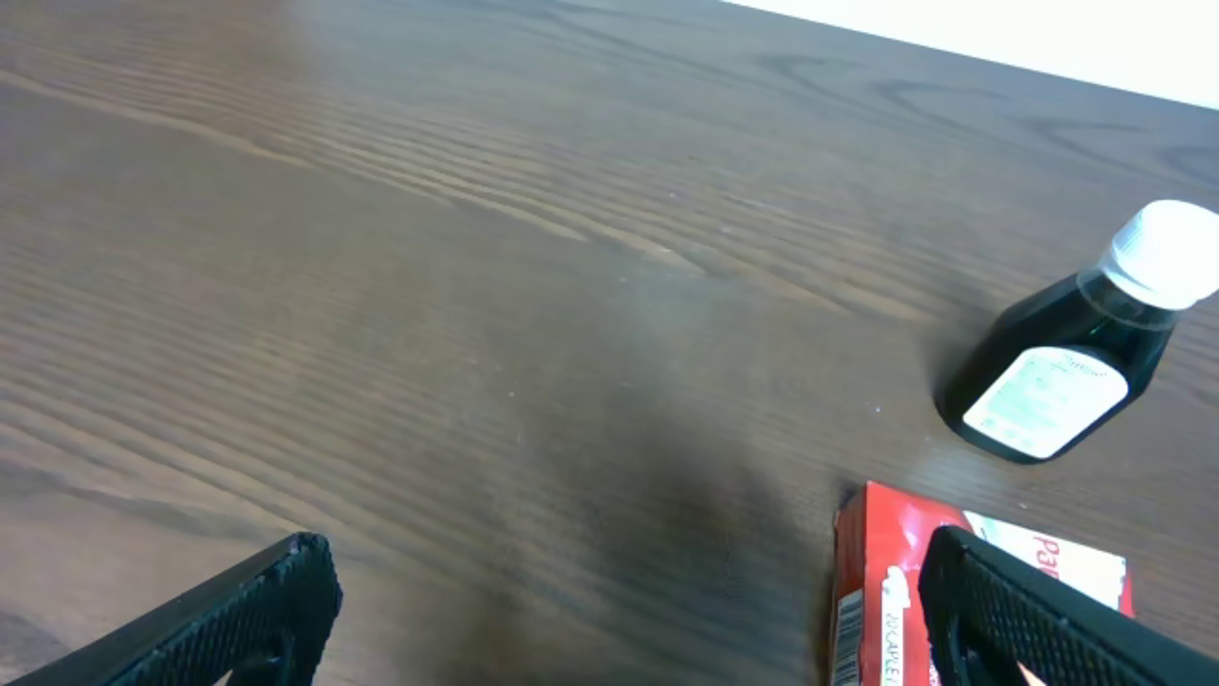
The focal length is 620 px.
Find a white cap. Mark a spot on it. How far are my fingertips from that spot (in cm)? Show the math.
Where the fingertips would meet: pixel (606, 562), depth ~ 9.5 cm
White cap: pixel (1162, 258), depth ~ 18.8 cm
Ahead = object depth - fingertip depth = 18.8 - 9.5 = 9.3 cm
Right of the fingertips ~ 17.0 cm
Down from the fingertips ~ -6.0 cm
Straight-line distance = sqrt(ahead**2 + right**2 + down**2) = sqrt(9.3**2 + 17.0**2 + (-6.0)**2) = 20.3 cm
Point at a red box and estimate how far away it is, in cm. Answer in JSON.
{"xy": [886, 523], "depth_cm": 20.5}
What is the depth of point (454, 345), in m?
0.270
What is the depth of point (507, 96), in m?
0.405
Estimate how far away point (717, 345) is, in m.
0.284
